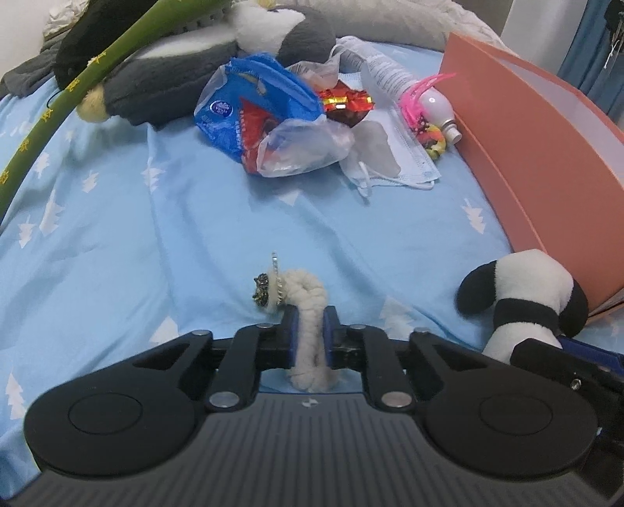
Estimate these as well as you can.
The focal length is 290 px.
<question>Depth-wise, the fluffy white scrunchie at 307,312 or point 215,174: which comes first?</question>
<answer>fluffy white scrunchie at 307,312</answer>
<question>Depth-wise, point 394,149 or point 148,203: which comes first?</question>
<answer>point 148,203</answer>
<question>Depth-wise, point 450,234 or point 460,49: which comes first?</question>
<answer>point 450,234</answer>
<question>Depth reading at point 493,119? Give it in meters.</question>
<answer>0.227</answer>
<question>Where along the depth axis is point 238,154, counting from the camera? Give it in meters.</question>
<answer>0.247</answer>
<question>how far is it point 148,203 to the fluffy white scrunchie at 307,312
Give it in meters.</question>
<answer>0.160</answer>
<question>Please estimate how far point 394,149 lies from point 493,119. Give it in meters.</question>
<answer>0.110</answer>
